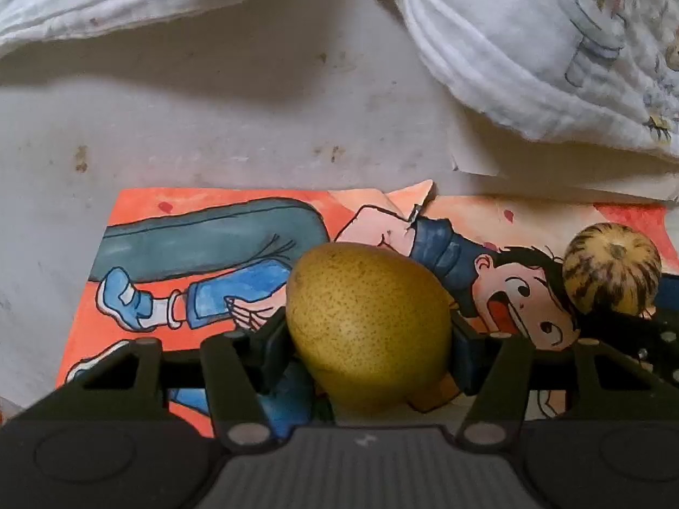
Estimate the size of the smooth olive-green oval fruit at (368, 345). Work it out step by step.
Real size ≈ 5.5 cm
Edge pixels: (368, 246), (368, 411)
Size in the image = 411 - 246 = 165 px
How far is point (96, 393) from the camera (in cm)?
6.1
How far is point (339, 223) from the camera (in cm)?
21.0
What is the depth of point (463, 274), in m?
0.201
